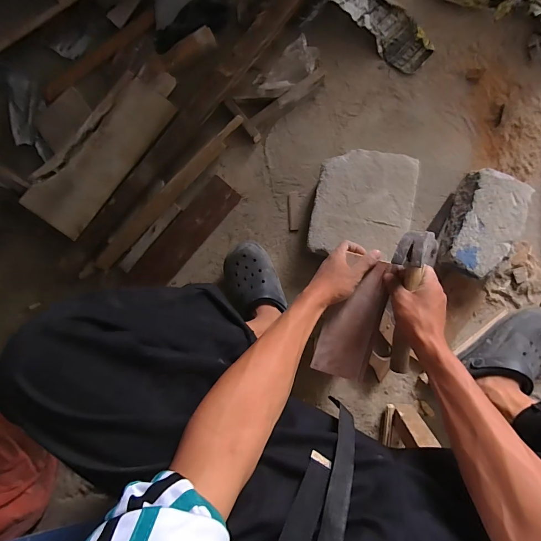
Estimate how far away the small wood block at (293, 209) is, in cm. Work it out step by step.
Opposite edges: (293, 191), (294, 232)
Actual size ≈ 9.6 cm
Apparent size = √((294 - 293)² + (232 - 191)²) = 41 px
Focal length ≈ 310 px
Distance from the camera = focal length · actual size / apparent size = 310 · 9.6 / 41 = 72.6 cm
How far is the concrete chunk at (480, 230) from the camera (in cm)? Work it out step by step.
Opposite edges: (503, 173), (466, 274)
Actual size ≈ 22.4 cm
Apparent size = √((503 - 466)² + (274 - 173)²) = 108 px
Distance from the camera = focal length · actual size / apparent size = 310 · 22.4 / 108 = 64.3 cm
